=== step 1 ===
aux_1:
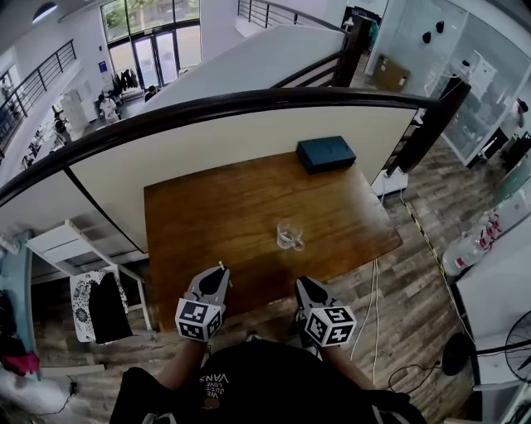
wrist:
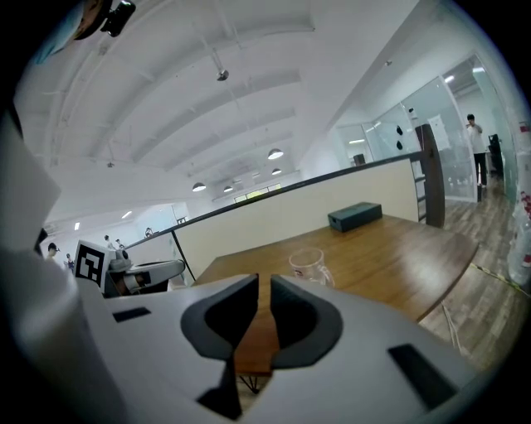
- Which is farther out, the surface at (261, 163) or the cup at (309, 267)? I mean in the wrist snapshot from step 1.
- the surface at (261, 163)
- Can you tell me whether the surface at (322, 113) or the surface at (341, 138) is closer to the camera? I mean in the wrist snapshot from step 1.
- the surface at (322, 113)
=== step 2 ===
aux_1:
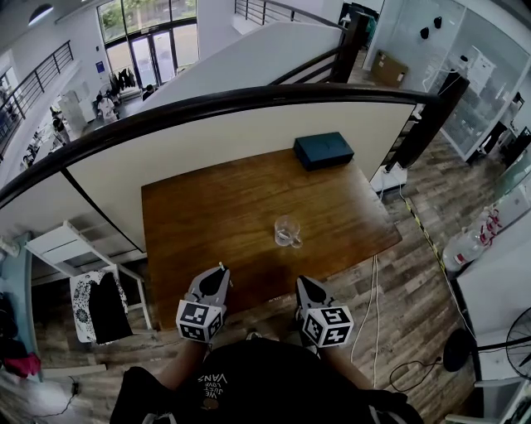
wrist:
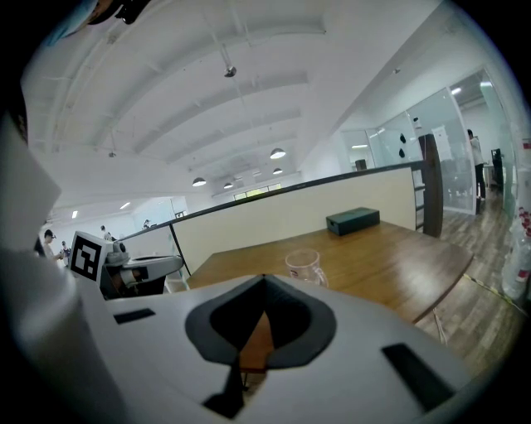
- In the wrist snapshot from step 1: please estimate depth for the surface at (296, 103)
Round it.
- approx. 10 feet
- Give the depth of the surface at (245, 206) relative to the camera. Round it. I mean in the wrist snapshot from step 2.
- approx. 2 feet
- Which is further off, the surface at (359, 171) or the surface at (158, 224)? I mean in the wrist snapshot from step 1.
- the surface at (158, 224)
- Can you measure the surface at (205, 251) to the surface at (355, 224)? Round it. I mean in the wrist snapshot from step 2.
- approx. 3 feet
